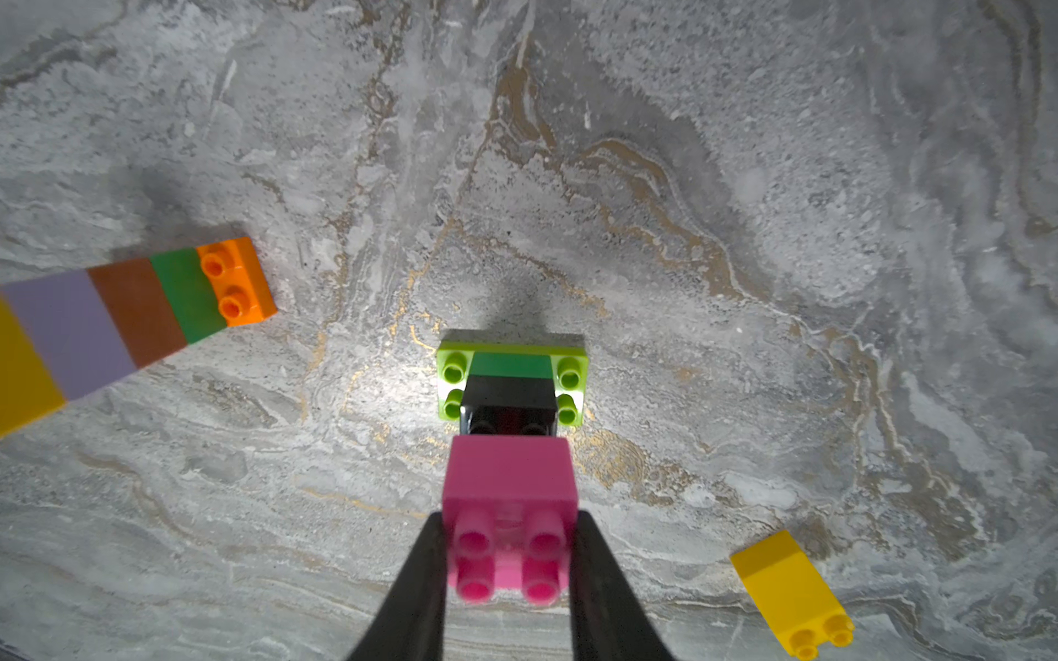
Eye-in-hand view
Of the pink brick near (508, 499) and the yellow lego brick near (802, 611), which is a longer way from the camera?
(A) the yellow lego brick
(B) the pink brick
(A) the yellow lego brick
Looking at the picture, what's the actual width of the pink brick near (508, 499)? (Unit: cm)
2.9 centimetres
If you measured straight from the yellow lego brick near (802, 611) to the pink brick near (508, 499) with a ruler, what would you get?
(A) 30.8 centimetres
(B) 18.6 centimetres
(B) 18.6 centimetres
